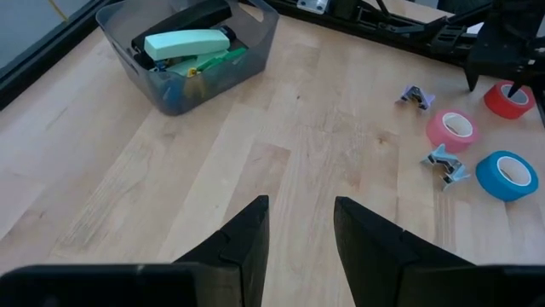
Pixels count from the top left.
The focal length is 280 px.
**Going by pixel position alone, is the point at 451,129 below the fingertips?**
No.

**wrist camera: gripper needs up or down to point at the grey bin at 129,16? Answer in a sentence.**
That's a move up.

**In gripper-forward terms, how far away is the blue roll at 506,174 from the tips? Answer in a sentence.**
That'd be 219 millimeters.

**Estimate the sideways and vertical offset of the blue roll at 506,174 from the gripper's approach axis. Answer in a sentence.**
Shift 280 millimeters to the right and 83 millimeters down.

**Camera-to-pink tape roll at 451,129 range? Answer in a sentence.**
It's about 378 millimeters away.

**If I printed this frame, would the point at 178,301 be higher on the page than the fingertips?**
No.

